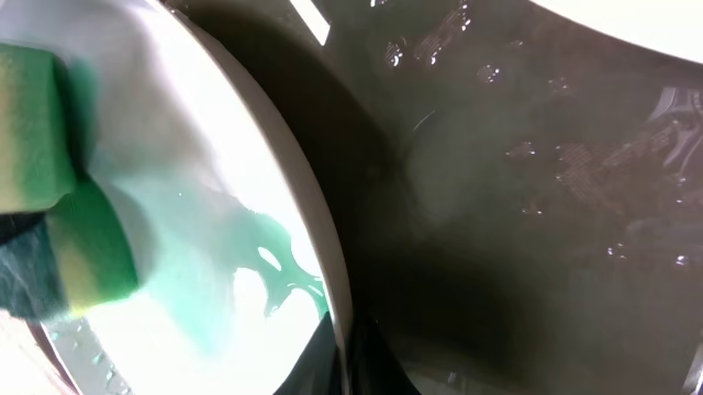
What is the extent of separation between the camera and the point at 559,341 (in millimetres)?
72

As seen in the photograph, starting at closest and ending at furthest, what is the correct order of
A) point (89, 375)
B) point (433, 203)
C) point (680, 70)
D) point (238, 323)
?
point (680, 70) → point (433, 203) → point (238, 323) → point (89, 375)

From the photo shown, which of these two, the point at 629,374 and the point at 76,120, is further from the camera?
the point at 76,120

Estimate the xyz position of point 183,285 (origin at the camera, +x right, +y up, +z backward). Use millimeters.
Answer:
(-62, -34, -133)

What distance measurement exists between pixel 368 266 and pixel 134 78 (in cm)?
9.4

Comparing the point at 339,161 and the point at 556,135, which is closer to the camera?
the point at 556,135

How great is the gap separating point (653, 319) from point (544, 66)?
4.9cm

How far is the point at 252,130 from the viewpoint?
9.4 centimetres

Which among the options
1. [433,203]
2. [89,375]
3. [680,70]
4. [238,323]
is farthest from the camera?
[89,375]

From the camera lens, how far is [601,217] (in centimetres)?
6.3

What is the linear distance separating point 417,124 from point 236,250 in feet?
0.23

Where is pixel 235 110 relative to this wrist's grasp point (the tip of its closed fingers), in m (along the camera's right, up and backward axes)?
(-0.030, 0.058, -0.001)

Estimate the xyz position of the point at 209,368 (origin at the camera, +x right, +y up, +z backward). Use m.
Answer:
(-0.054, -0.067, -0.137)

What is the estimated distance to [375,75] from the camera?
3.08 inches

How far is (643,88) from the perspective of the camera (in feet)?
0.18

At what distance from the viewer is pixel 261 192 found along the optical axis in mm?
101

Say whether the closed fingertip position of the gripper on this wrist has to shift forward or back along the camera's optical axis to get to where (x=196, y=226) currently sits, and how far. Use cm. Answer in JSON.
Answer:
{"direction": "forward", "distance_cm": 2.6}

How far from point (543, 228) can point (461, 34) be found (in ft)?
0.13

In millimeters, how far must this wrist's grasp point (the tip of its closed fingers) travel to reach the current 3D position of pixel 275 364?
38

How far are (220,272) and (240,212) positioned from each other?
0.03 m

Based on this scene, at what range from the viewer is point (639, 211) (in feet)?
0.20

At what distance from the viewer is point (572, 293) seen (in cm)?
6.8

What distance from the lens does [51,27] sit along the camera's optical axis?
0.386 ft

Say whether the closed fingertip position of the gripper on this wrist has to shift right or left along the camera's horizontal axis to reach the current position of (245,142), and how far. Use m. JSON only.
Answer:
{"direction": "left", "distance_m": 0.028}

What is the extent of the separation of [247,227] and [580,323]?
8.7cm

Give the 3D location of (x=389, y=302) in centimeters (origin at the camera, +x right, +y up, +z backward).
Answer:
(1.1, -2.7, -9.1)
